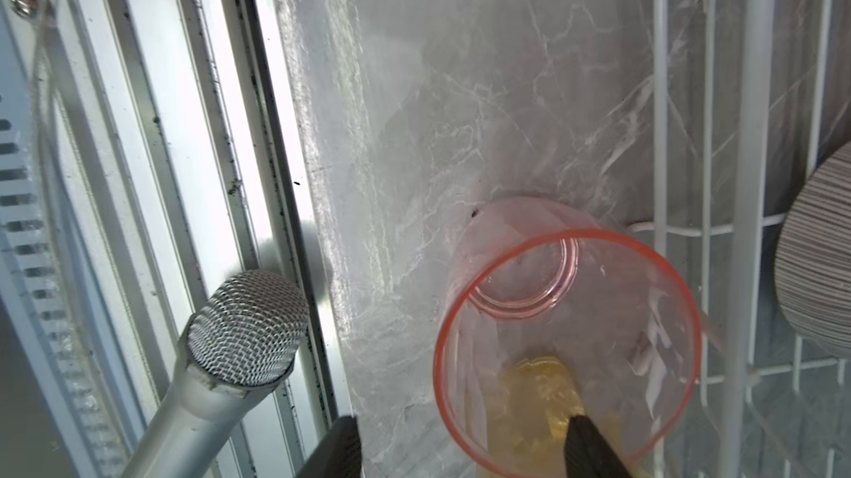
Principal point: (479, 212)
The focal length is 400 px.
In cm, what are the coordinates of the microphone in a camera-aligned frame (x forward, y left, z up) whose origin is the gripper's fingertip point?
(7.0, 9.3, -0.1)

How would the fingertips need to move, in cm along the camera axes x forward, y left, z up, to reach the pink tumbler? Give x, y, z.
(12.8, -5.6, -1.2)

